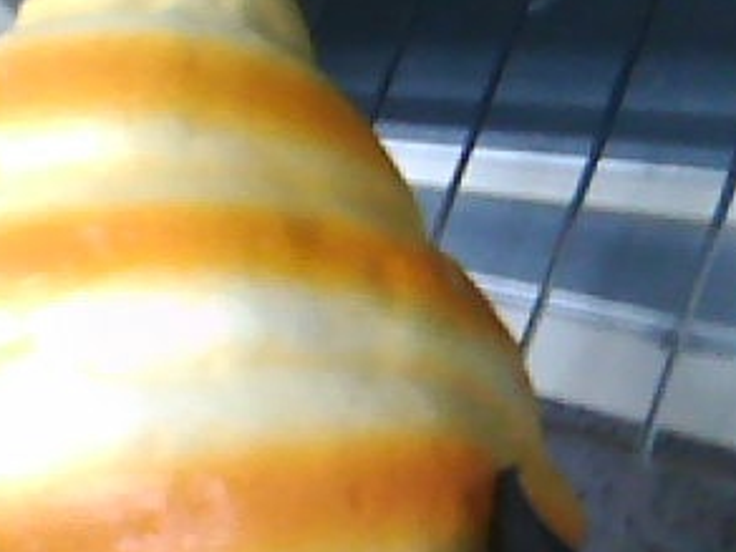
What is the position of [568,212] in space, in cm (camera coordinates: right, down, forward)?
(4.5, -1.4, 28.9)

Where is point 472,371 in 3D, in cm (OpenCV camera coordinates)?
(1.0, 0.9, 11.9)

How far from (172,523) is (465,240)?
0.210 m

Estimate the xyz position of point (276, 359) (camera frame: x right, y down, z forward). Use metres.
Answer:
(-0.008, 0.007, 0.103)

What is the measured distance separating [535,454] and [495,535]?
0.048 feet

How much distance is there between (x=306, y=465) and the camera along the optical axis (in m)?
0.100

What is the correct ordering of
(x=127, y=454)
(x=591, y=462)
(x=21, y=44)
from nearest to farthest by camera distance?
(x=127, y=454)
(x=21, y=44)
(x=591, y=462)

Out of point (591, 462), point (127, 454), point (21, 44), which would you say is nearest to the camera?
point (127, 454)

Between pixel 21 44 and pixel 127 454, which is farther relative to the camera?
pixel 21 44

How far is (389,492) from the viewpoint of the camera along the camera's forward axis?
104 mm

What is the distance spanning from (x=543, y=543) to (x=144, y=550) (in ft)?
0.113

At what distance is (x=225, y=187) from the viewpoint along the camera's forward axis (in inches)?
4.28

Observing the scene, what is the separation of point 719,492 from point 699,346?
0.102 feet

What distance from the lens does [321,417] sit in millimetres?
103

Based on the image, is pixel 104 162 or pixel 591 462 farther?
pixel 591 462

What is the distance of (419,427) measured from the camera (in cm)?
10.9

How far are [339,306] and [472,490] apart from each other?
0.80 inches

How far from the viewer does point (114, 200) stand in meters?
0.106

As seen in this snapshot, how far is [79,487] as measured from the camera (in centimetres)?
9.6

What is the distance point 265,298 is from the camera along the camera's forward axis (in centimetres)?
10.4

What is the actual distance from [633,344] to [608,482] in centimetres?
3.1

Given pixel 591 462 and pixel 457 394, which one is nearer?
pixel 457 394

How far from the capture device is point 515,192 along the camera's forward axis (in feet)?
0.986
